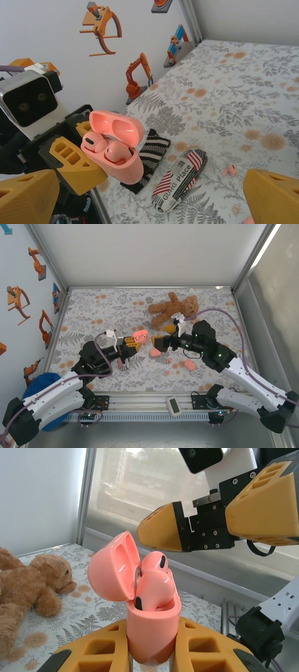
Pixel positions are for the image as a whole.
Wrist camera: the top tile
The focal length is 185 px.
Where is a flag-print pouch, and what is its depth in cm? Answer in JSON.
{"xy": [180, 179], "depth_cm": 39.1}
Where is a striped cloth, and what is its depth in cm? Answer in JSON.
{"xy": [152, 154], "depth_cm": 49.9}
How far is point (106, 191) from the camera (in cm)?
50.2
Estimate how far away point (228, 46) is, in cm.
70.6
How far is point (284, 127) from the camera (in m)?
0.397
